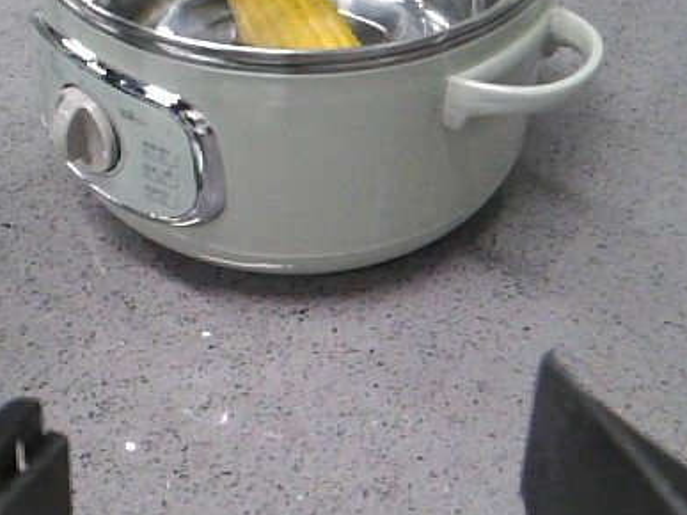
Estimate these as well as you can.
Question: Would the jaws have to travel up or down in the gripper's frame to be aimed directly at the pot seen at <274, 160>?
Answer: down

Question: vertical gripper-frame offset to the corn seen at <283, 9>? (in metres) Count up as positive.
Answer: +0.016

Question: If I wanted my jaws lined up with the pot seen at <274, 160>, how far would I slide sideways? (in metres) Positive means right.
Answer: -0.005

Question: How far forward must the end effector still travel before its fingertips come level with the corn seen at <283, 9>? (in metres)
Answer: 0.334

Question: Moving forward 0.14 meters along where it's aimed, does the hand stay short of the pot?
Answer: yes

